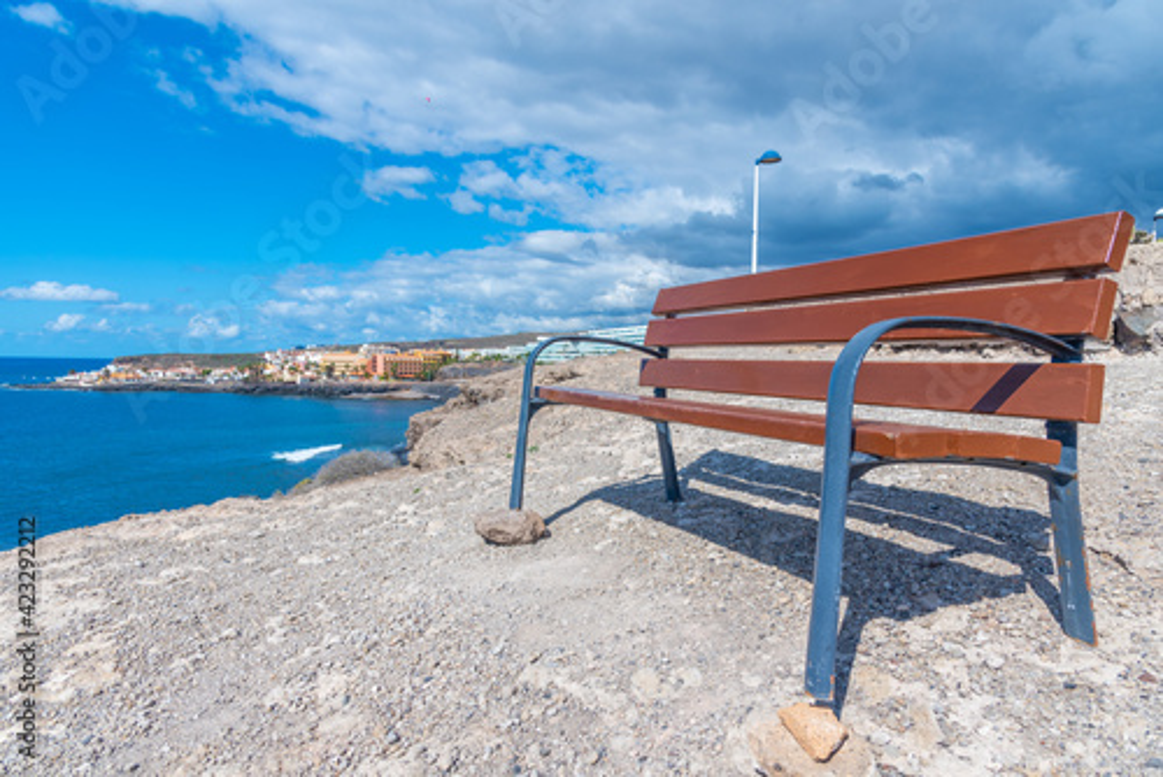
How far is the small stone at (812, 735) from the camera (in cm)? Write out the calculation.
Opposite edges: (785, 706), (830, 759)
Real span ≈ 18.3 cm
Span in pixels = √((830 − 785)² + (759 − 706)²) = 70 px
Focal length ≈ 610 px
Depth = focal length × real span ÷ span in pixels = 610 × 18.3 ÷ 70 = 159.5 cm
